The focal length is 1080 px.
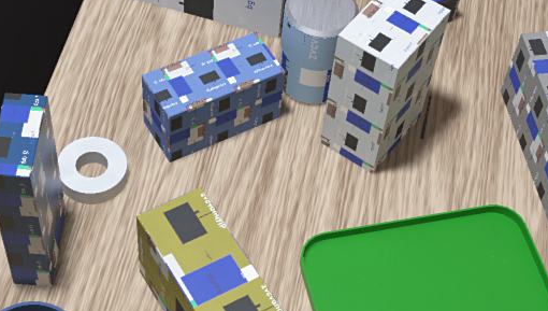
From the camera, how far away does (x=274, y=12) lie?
3.824ft

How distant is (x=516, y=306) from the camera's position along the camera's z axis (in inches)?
39.78

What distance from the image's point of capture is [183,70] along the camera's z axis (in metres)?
1.061

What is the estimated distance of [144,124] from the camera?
111.2 centimetres

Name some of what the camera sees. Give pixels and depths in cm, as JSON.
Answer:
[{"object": "can", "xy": [313, 39], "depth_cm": 106.1}, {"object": "box", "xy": [381, 74], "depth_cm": 98.4}]

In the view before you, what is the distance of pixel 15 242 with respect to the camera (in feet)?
3.054

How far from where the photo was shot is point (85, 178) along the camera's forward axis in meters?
1.043

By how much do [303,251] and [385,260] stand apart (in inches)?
3.16

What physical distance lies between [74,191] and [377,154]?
29.9cm

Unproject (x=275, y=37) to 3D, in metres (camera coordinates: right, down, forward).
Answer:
(0.002, -0.130, 1.195)

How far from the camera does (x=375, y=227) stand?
1.044 meters

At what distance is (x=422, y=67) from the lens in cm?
103.7

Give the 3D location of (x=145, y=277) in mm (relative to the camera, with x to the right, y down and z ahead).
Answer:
(-119, 112, 992)
